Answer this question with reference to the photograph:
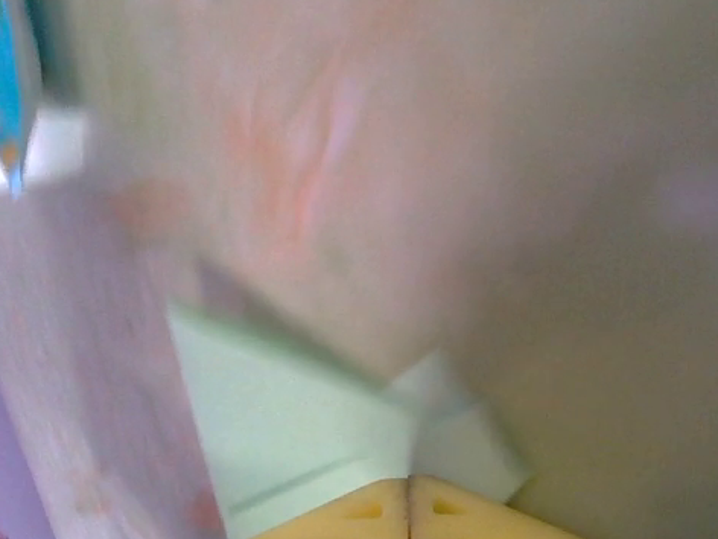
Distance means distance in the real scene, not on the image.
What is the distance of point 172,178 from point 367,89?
2.71 inches

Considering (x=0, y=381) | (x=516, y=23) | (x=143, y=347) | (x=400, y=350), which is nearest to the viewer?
(x=516, y=23)

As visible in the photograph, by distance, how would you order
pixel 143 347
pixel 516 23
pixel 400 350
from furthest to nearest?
pixel 143 347 > pixel 400 350 > pixel 516 23

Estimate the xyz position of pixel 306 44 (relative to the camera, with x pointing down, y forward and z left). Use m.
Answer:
(-0.031, 0.084, 0.007)

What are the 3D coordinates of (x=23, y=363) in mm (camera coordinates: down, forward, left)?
(62, 401, 220)

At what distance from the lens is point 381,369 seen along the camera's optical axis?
9.2cm

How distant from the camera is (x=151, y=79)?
125 millimetres

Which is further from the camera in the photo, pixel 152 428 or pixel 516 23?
pixel 152 428

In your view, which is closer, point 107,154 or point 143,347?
point 107,154

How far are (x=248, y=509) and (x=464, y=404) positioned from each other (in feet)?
0.27

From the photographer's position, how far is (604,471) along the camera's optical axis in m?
0.07

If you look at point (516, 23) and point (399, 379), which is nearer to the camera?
point (516, 23)

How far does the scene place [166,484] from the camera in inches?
8.42

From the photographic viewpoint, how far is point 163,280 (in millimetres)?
154

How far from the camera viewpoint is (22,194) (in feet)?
0.83

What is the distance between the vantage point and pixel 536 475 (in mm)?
74

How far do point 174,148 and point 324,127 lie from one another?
53mm

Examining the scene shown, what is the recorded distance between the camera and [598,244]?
5.8cm

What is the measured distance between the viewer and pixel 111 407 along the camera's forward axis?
242 mm

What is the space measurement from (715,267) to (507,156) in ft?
0.08

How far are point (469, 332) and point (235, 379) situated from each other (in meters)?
0.07

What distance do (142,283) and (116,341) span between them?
0.05 metres

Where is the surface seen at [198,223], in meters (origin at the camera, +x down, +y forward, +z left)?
(-0.010, 0.128, 0.034)
